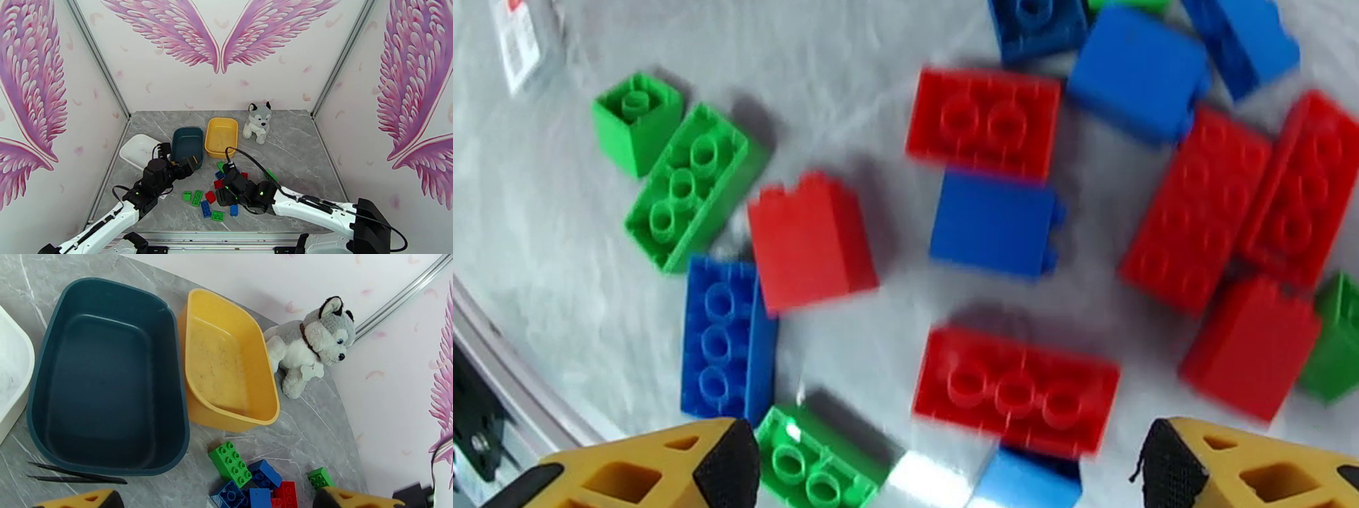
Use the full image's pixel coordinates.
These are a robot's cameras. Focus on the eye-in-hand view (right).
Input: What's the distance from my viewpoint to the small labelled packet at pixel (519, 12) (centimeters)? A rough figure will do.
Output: Looks like 25 cm.
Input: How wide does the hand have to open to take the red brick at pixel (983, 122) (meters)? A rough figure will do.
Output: It measures about 0.03 m.
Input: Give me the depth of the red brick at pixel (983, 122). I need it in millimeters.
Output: Roughly 192 mm.
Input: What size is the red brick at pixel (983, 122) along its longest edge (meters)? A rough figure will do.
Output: I'd put the red brick at pixel (983, 122) at 0.05 m.
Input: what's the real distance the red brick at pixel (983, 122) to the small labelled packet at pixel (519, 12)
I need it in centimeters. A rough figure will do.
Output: Around 28 cm.
